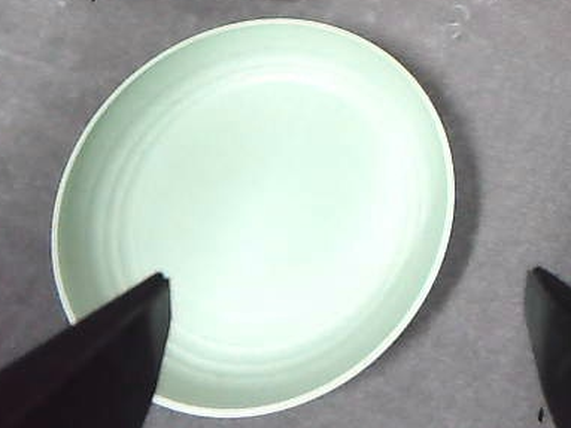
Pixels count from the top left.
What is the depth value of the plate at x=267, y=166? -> Approximately 35.7cm.
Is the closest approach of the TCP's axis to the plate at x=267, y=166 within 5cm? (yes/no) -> No
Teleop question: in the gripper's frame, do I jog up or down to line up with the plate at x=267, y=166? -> Down.
